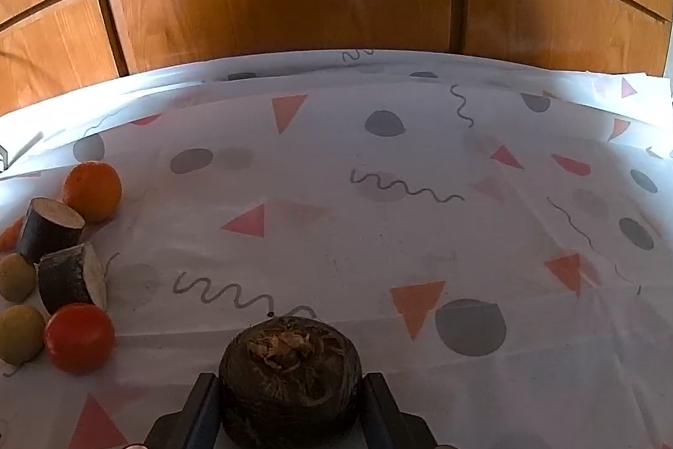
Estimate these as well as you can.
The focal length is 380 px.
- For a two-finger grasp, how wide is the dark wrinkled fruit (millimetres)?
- 42 millimeters
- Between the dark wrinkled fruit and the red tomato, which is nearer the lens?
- the dark wrinkled fruit
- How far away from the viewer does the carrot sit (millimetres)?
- 196 millimeters
